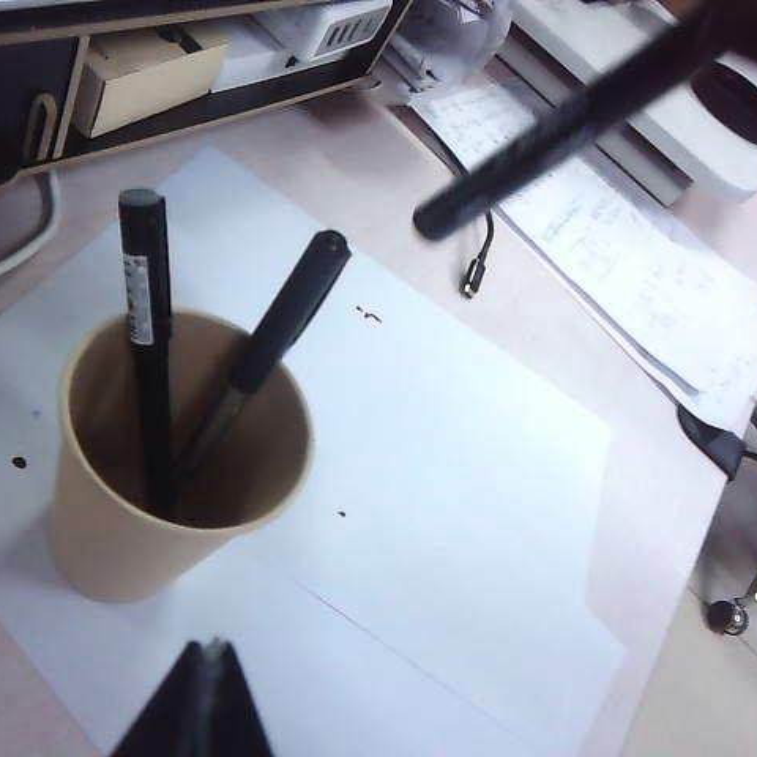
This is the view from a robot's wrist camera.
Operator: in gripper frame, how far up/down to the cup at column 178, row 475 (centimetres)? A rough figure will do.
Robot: Down 7 cm
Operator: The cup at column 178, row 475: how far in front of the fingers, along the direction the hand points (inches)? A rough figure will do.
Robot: 5 in
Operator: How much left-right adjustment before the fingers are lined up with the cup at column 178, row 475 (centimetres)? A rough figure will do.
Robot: Left 3 cm
